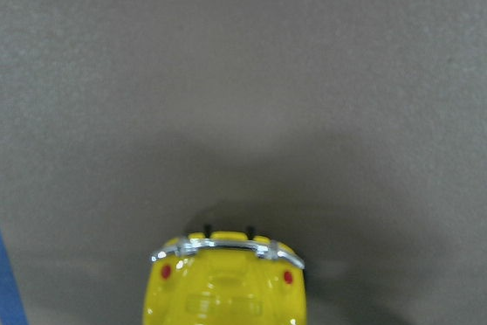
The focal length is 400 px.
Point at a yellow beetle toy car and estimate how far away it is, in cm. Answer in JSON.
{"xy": [222, 286], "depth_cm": 10.4}
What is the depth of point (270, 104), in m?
0.105
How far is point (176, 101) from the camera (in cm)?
10.5
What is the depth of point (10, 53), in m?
0.101
